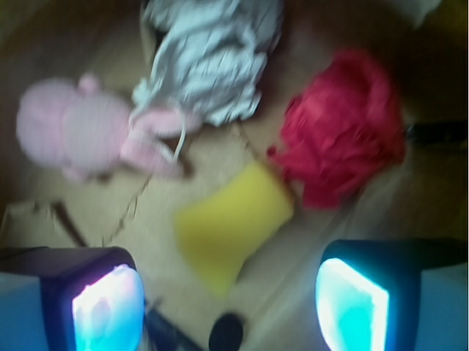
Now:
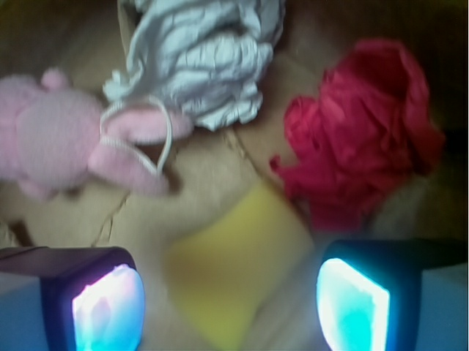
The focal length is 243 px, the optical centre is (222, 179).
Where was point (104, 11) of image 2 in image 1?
[126, 20]
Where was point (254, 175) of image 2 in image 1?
[255, 162]
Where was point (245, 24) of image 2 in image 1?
[242, 41]
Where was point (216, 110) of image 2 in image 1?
[222, 108]
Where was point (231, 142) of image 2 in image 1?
[235, 134]
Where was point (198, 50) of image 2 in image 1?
[205, 62]
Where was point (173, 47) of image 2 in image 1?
[186, 61]
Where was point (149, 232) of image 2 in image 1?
[167, 209]
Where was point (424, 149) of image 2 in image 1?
[386, 140]
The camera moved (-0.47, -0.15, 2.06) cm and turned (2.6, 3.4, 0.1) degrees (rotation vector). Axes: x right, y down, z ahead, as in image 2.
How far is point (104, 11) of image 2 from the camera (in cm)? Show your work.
Same point in image 1: (126, 20)
Lens distortion: too large to triangulate
Depth by eye: about 11.6 cm
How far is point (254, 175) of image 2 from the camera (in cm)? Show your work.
Same point in image 1: (255, 162)
Lens distortion: small
Corrected for the turn = (255, 162) rotated by (-2.6, -3.4, -0.1) degrees = (240, 173)
Parallax in x = 240 - 254 = -14 px
Pixels from centre = 240 - 222 = 18 px
Depth = (focal length * move right - pixels from centre * move ahead) / parallax = (243 * (-0.47) - 18 * 2.06) / (-14) = (-114.21 - 37.08) / (-14) = -151.29 / (-14) = 10.8 cm
